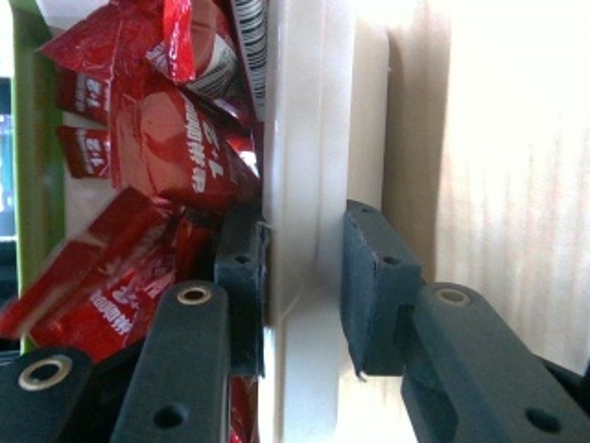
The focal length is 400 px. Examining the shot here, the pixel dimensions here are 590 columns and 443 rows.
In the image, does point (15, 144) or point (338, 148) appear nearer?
point (338, 148)

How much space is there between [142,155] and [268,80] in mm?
34

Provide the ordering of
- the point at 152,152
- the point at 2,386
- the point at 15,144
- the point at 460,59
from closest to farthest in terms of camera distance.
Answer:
the point at 2,386 → the point at 152,152 → the point at 460,59 → the point at 15,144

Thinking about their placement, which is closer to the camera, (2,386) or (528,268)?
(2,386)

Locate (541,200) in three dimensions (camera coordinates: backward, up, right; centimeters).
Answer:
(-9.8, 0.5, 5.7)

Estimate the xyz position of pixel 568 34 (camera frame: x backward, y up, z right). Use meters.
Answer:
(-0.091, 0.041, 0.059)

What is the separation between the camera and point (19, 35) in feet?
0.471

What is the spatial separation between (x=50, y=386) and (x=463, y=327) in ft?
0.203

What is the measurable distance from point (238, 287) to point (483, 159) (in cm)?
7.7

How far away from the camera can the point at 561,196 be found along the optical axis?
0.094 metres

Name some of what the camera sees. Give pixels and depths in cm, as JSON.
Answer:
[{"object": "white box wall", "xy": [299, 139], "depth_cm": 9.1}, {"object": "red packets", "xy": [166, 139], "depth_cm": 9.2}]

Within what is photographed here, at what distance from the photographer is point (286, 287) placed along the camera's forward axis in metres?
0.093

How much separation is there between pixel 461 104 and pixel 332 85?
0.047 metres

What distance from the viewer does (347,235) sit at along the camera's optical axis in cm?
9.3

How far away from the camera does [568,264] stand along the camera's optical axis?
9.3 cm

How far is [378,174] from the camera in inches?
5.47

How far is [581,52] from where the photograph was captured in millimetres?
89

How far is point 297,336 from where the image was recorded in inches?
3.77
